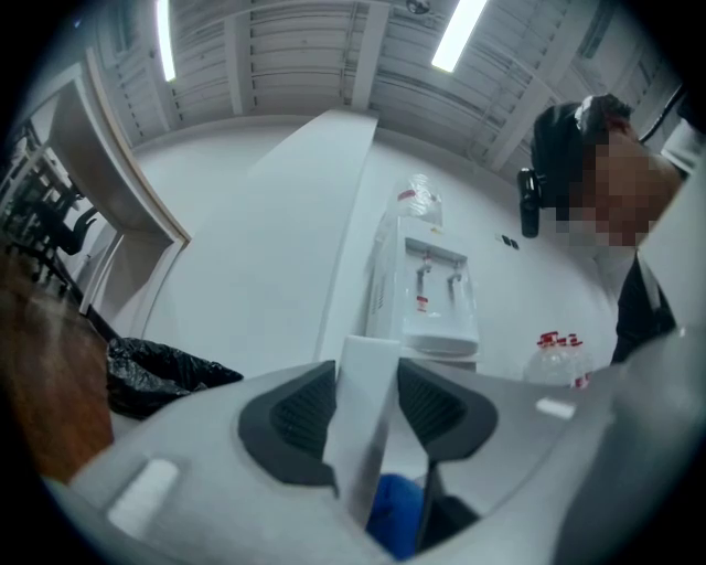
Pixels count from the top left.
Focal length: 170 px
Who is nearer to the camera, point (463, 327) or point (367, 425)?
Point (367, 425), I think.
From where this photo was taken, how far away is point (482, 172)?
Depth: 1608 millimetres.
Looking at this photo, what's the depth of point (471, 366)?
Estimated at 405 millimetres.
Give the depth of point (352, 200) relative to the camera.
Somewhere near 605 millimetres.
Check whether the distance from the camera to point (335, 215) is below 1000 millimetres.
yes
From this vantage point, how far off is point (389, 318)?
Point (389, 318) sits about 385 millimetres away.
